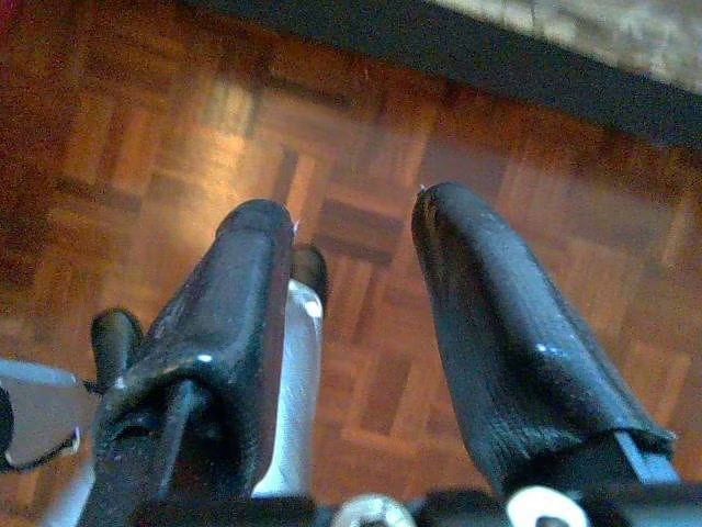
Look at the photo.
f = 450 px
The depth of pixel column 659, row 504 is 2.0 inches.
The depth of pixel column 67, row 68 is 24.5 inches.
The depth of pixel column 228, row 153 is 25.3 inches.
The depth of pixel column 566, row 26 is 16.1 inches.
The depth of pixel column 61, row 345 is 25.9 inches.
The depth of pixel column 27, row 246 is 25.3 inches.
